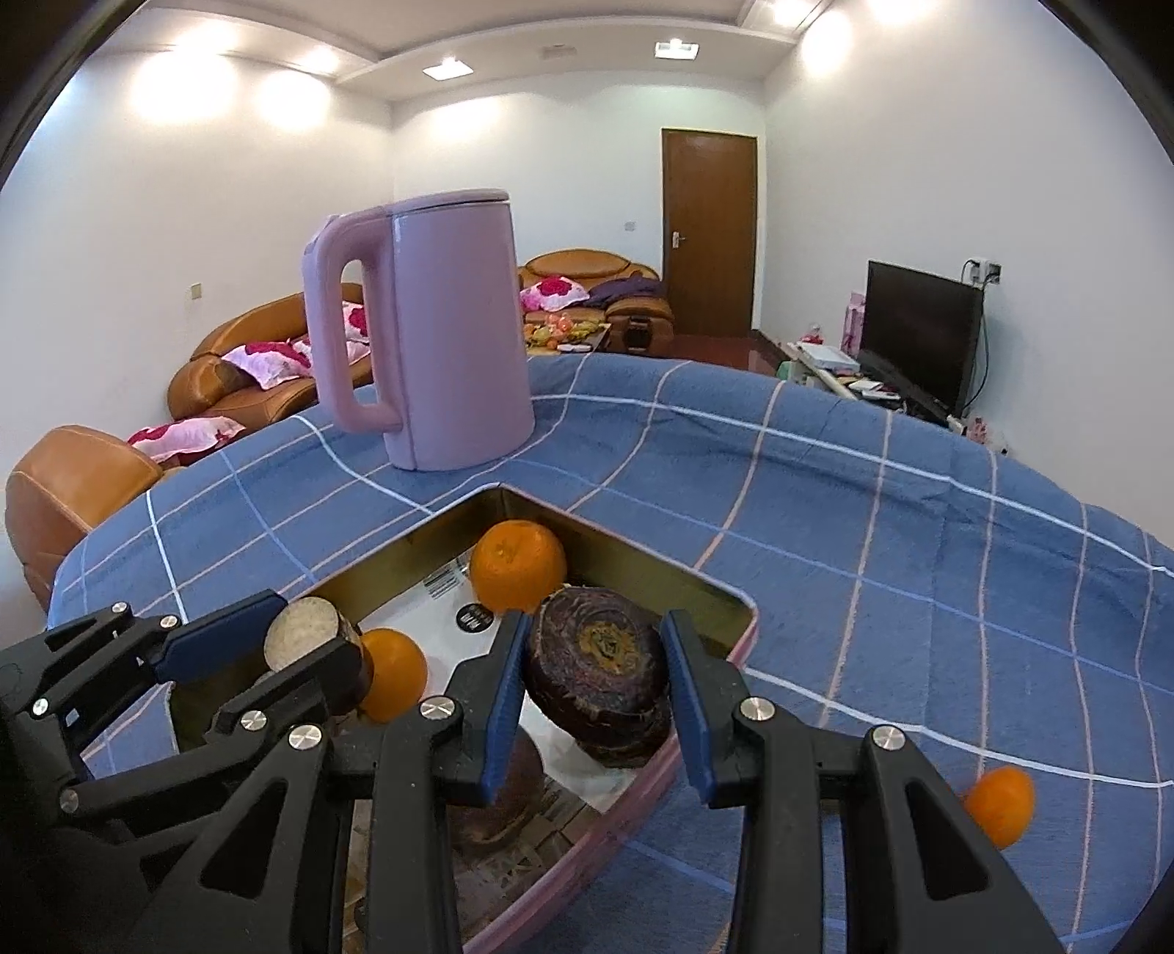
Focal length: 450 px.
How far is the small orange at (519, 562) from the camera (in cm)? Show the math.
Actual span ~ 4.6 cm
Edges: (480, 602), (551, 531)
Span in pixels = sqrt((551 - 480)**2 + (602 - 531)**2) = 100 px
Depth = focal length * actual span / span in pixels = 450 * 4.6 / 100 = 20.7 cm
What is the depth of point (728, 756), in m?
0.067
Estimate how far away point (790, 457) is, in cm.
28.4
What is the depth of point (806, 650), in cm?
18.7
